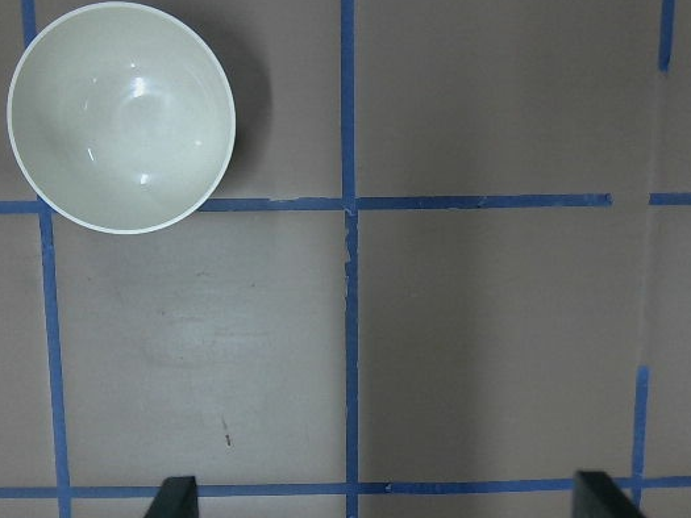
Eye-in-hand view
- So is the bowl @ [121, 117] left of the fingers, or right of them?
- I'd say left.
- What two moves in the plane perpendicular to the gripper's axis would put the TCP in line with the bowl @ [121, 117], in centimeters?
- Move 17.8 cm to the left and 13.7 cm up.
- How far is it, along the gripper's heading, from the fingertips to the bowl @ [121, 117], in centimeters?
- The bowl @ [121, 117] is 32.7 cm ahead.
